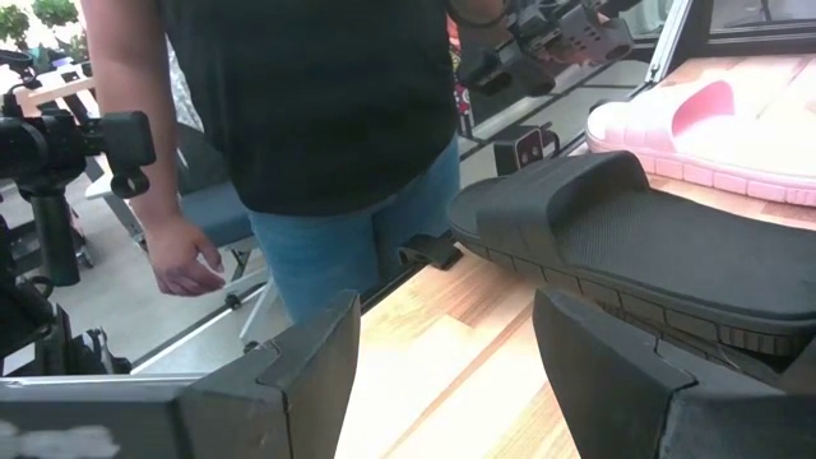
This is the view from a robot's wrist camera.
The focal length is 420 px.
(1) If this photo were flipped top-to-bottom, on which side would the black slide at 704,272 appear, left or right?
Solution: Right
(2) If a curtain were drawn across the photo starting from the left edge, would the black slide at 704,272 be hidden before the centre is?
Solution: No
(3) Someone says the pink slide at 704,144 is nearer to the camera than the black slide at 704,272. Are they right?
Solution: No
